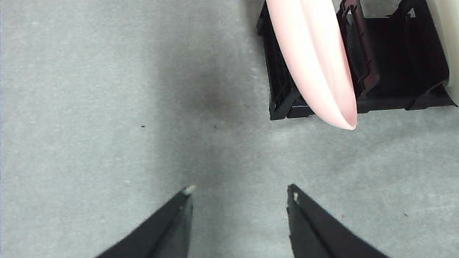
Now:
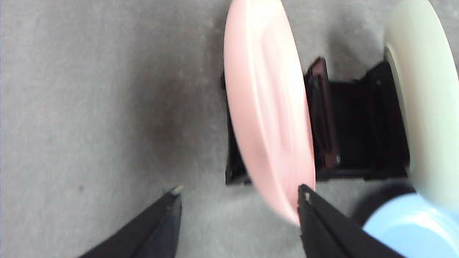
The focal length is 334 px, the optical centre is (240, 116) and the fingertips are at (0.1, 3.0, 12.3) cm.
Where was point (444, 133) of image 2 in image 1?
out of view
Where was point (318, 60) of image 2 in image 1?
out of view
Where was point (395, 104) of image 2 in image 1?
[431, 28]
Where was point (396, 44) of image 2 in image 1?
out of view
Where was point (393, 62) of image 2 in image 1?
out of view
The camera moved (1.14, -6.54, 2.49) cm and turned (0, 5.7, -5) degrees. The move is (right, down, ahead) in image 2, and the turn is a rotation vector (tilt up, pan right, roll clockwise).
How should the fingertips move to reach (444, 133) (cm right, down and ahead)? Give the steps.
In image 1: out of view, so can't triangulate
Depth by eye ~ 23.8 cm
Right of the camera = (x - centre x) * depth / focal length = (444 - 240) * 23.8 / 334 = 14.5 cm
Down from the camera = (y - centre y) * depth / focal length = (133 - 116) * 23.8 / 334 = 1.2 cm
From the fingertips = (right, down, depth) - fingertips = (14.5, 1.2, 23.8) - (0.1, 3.0, 12.3) = (14.4, -1.8, 11.5) cm
Would the fingertips close on that exact spot? no
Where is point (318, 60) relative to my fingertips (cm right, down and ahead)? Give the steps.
In image 1: out of view, so can't triangulate
Depth by eye ~ 33.8 cm
Right of the camera = (x - centre x) * depth / focal length = (318 - 240) * 33.8 / 334 = 7.9 cm
Down from the camera = (y - centre y) * depth / focal length = (60 - 116) * 33.8 / 334 = -5.7 cm
From the fingertips = (right, down, depth) - fingertips = (7.9, -5.7, 33.8) - (0.1, 3.0, 12.3) = (7.8, -8.7, 21.5) cm
Would the fingertips close on that exact spot? no
